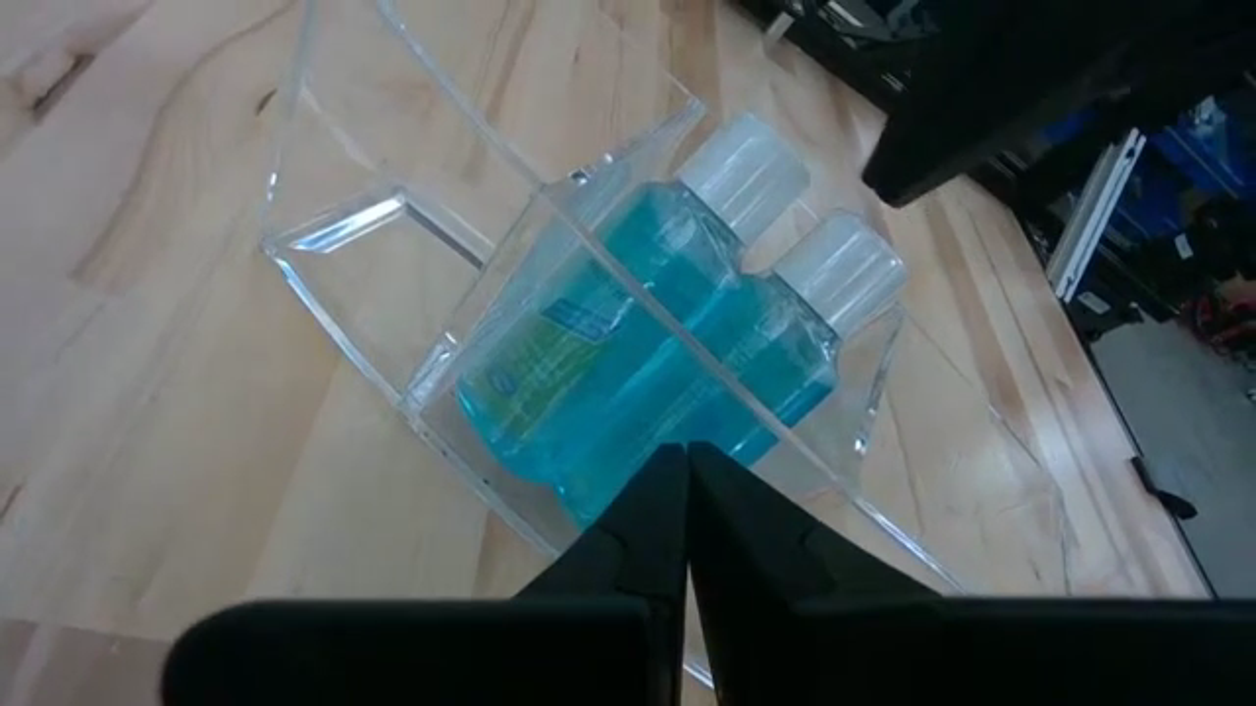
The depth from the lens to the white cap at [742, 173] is 12.9 cm.
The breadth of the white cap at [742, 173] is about 2.2 cm.
